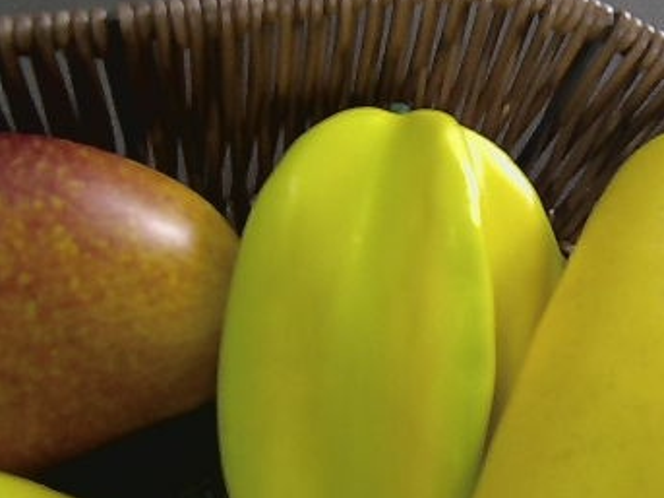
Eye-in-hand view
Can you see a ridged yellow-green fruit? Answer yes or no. Yes.
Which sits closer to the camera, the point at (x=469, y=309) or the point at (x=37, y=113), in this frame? The point at (x=469, y=309).
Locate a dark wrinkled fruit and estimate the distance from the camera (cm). I can't answer that: there isn't a dark wrinkled fruit in the photo.
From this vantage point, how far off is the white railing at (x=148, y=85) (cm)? I'd need a view that shows the white railing, and this one doesn't.
